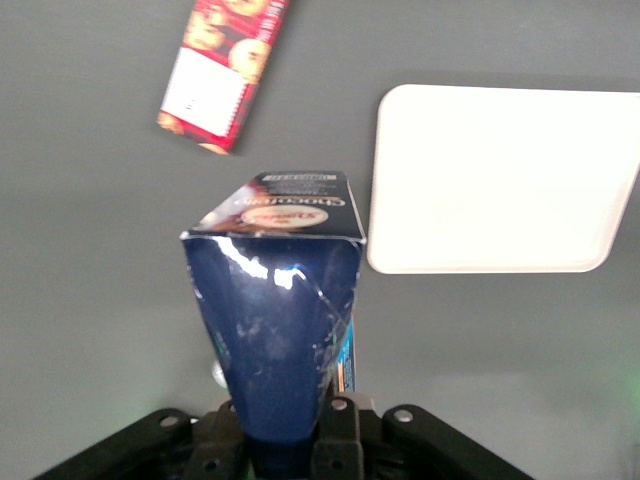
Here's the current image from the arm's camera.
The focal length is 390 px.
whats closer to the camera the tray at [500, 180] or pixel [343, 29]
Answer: pixel [343, 29]
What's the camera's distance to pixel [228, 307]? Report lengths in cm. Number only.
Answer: 8.4
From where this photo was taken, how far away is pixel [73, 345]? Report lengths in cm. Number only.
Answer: 52.3
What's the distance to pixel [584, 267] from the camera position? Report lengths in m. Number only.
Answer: 0.527
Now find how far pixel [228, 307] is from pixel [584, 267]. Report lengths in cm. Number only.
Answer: 58.3
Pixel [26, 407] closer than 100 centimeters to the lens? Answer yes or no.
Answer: yes
